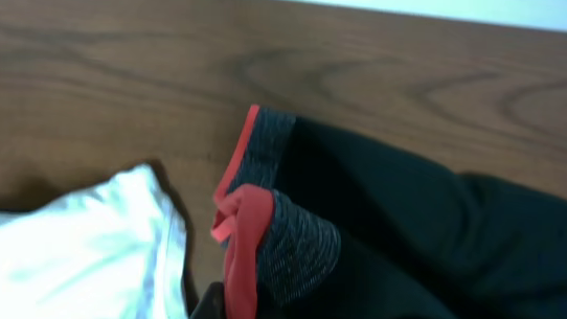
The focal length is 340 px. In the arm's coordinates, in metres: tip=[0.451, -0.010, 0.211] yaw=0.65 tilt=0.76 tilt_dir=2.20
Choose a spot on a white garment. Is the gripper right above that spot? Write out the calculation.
White garment: pixel (49, 290)
Going straight down, the gripper lands at: (232, 290)
Offset right in the picture ≈ -0.131 m
Offset up in the picture ≈ -0.001 m
Picture right, in the arm's axes = (cos(yaw), sin(yaw)) = (cos(0.65), sin(0.65)) = (0.796, 0.605)
Picture up, in the arm's axes = (-sin(yaw), cos(yaw)) = (-0.605, 0.796)
Move = offset right · picture right + offset up · picture up = -0.131 · (0.796, 0.605) + (-0.001) · (-0.605, 0.796) = (-0.104, -0.080) m
Target = tip + move = (0.451, -0.010) + (-0.104, -0.080) = (0.347, -0.090) m
Length of the move = √((-0.104)² + (-0.080)²) = 0.131 m
Lined up (within 0.02 m)? 0.131 ≥ 0.02, so no
